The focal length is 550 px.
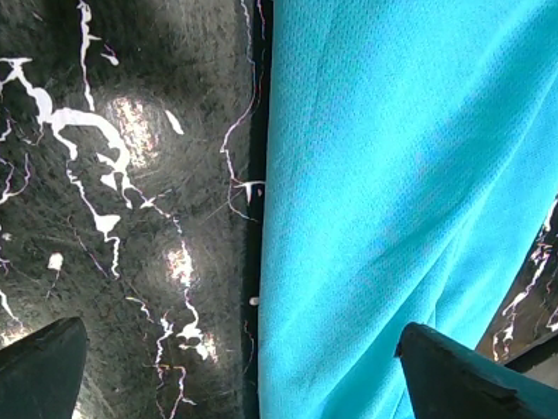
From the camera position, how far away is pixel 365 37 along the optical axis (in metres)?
0.161

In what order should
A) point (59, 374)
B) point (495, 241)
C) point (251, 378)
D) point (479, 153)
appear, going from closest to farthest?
point (59, 374)
point (479, 153)
point (251, 378)
point (495, 241)

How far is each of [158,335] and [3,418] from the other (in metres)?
0.125

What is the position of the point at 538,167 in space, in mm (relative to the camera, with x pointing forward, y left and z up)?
(266, -122, 19)

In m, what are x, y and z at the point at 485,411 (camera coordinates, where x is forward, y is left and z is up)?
(0.097, -0.037, -0.036)

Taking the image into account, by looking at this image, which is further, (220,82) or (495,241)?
(495,241)

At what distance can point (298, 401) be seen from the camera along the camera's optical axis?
0.258m

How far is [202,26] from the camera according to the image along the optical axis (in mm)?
159

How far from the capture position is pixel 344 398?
0.889 feet

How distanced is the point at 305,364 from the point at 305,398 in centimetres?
2.5

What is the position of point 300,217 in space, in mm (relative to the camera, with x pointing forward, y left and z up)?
(190, -7, -3)

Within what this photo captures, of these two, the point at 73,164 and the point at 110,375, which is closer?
the point at 73,164

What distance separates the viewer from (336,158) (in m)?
0.182

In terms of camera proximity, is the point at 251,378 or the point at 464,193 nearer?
the point at 464,193

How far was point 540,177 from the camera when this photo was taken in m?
0.270

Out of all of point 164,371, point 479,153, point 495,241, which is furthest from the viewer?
point 495,241

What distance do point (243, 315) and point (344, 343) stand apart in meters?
0.048

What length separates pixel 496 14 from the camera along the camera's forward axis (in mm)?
184

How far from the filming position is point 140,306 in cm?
20.5

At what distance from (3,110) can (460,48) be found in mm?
139

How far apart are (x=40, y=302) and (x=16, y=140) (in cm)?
6.0

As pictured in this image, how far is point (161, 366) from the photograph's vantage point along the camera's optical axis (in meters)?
0.229
